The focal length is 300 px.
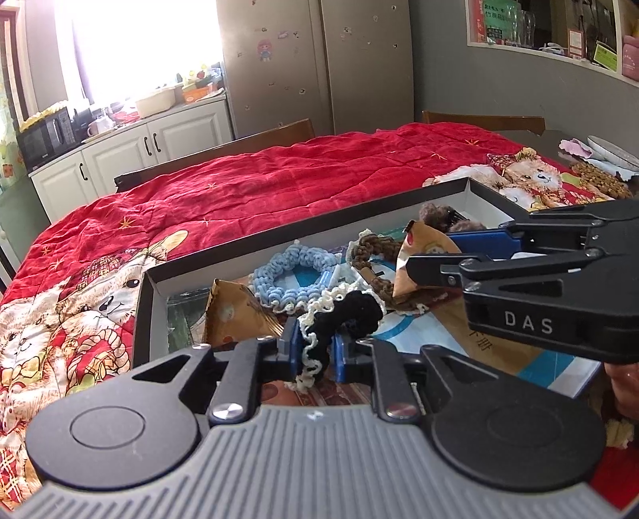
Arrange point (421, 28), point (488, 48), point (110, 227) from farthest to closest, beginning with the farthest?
point (421, 28), point (488, 48), point (110, 227)

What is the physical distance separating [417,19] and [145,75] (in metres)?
1.73

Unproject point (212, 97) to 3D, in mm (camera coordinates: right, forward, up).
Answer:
(-565, 1388, 851)

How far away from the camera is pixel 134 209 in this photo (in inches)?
14.61

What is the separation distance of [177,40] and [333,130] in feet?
4.34

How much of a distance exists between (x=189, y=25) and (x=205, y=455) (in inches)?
88.02

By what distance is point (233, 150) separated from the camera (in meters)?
0.62

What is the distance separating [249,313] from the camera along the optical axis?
168 mm

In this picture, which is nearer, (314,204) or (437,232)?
(437,232)

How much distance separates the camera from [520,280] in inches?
3.69

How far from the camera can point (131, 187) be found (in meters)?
0.54

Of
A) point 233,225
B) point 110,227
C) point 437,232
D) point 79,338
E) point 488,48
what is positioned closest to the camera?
point 437,232

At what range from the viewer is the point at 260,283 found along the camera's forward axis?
0.20 metres

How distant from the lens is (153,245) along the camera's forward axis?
0.30 m

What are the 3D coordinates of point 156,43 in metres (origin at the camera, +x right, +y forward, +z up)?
(-1.076, 1.407, 1.416)

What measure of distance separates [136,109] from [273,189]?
62.45 inches

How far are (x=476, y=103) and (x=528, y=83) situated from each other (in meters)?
0.31

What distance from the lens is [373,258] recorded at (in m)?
0.23

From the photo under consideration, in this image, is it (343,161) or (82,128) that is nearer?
(343,161)

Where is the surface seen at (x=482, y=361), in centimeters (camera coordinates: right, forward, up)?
(10.3, 15.5, -6.6)

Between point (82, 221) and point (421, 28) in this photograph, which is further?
point (421, 28)

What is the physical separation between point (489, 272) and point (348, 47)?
1376 mm

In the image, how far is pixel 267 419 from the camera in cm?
5.7
